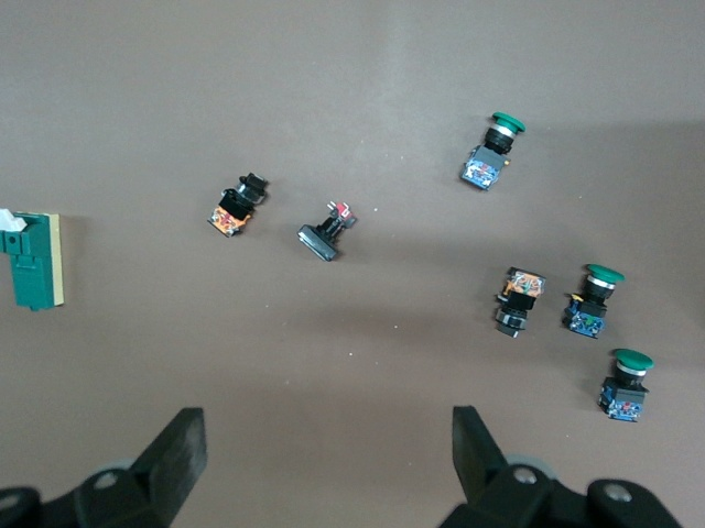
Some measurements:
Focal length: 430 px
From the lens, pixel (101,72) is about 50.5 centimetres away.
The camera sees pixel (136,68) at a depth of 50.0 centimetres.
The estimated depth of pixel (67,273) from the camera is 55.9 centimetres.
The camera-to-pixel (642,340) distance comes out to 49.9 centimetres.
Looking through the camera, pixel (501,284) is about 50.4 centimetres away.
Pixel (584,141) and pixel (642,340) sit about 24.5 centimetres from each other.
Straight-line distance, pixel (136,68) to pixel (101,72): 4.4 centimetres.
